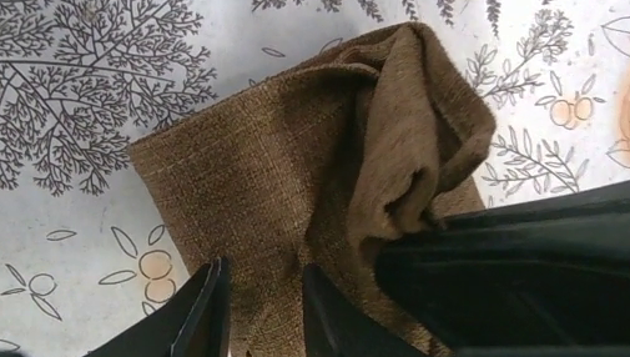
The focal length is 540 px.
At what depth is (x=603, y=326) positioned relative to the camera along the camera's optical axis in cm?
8.3

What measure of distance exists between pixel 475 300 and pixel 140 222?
9.4 cm

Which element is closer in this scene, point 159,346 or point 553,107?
point 159,346

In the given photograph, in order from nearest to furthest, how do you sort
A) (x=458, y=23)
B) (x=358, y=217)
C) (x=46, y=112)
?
1. (x=358, y=217)
2. (x=46, y=112)
3. (x=458, y=23)

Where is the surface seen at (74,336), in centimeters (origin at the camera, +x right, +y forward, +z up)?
(-6.9, 14.7, -4.5)

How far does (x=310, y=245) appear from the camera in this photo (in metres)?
0.148

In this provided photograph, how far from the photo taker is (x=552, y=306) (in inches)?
3.52

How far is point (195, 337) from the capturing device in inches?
3.49

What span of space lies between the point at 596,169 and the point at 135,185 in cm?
16.8

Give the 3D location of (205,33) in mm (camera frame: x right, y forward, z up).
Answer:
(-31, 150, 41)

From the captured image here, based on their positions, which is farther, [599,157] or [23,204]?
[599,157]

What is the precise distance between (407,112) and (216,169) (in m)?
0.050

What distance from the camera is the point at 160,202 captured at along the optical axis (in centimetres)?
14.1

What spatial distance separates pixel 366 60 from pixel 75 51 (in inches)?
3.02

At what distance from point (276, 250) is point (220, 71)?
0.175 ft

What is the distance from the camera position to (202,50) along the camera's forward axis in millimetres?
151

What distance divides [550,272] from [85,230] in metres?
0.117

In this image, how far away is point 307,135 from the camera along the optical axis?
141 millimetres

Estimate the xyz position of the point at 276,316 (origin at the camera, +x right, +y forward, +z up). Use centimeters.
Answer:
(-1.1, 15.1, -3.9)

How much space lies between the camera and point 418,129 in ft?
0.370

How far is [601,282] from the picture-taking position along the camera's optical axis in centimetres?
7.8

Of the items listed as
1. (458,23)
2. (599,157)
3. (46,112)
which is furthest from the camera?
(599,157)

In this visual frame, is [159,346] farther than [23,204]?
No
